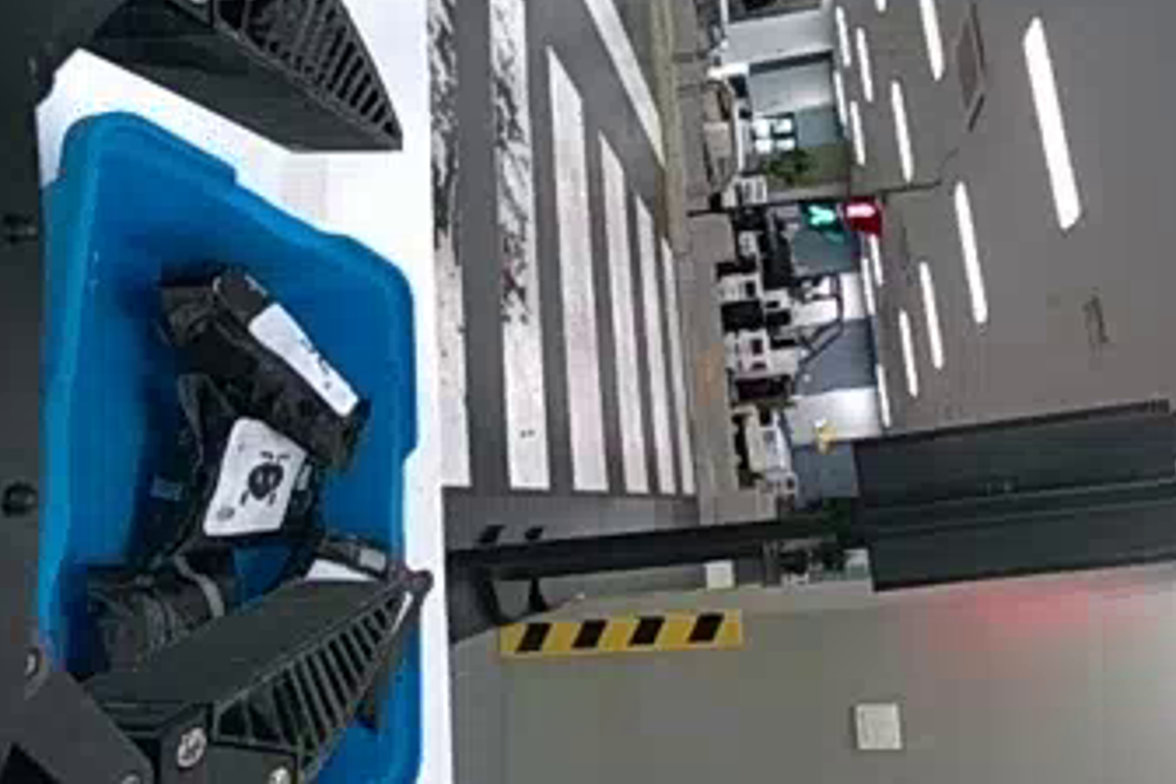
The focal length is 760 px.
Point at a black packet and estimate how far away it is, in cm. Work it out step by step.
Location: (239, 337)
Edge pixels: (181, 281), (352, 452)
Size in pixels = sqrt((352 - 181)**2 + (452 - 281)**2) = 242 px
Actual size ~ 12.1 cm
Distance = focal length * actual size / size in pixels = 760 * 12.1 / 242 = 38.0 cm
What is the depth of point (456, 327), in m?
2.470
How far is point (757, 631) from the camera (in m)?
2.348
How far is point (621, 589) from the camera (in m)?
3.950
